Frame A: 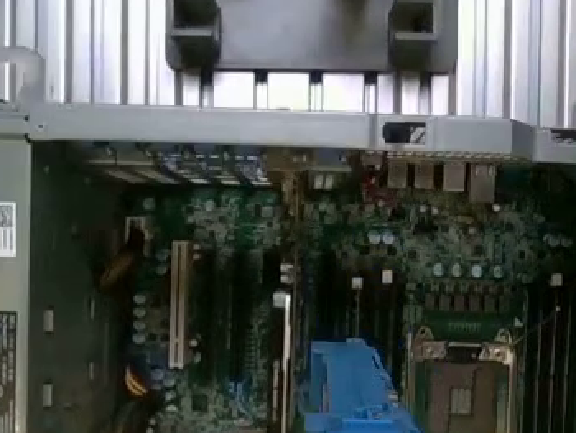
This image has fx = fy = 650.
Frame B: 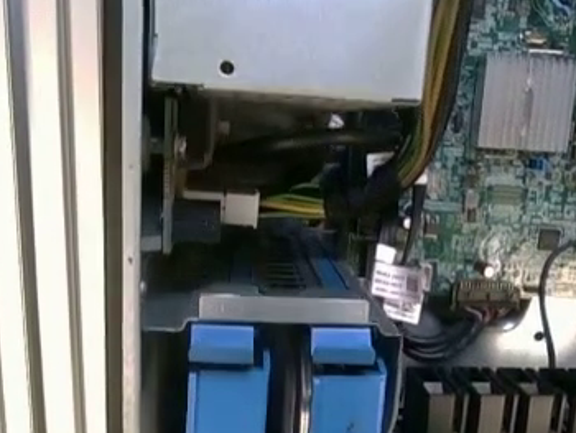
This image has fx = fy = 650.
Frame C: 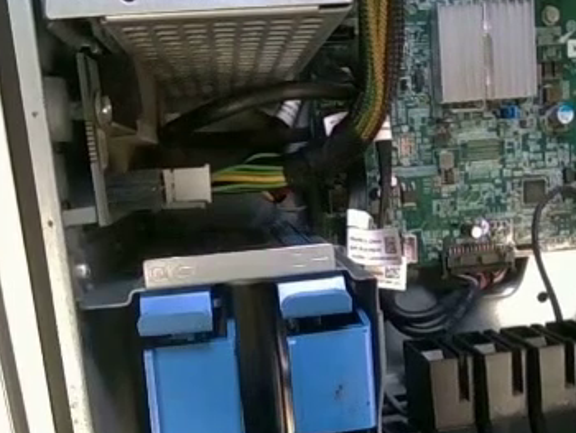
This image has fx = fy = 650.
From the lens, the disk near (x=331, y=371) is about 16 centimetres away.
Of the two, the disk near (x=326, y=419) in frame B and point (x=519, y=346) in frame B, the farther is point (x=519, y=346) in frame B.
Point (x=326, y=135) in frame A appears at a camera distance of 30 centimetres.
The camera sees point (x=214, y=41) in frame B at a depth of 15 centimetres.
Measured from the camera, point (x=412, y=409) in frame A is 44 centimetres away.
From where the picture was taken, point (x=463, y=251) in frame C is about 30 centimetres away.
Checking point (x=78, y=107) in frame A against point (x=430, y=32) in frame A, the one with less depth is point (x=78, y=107) in frame A.
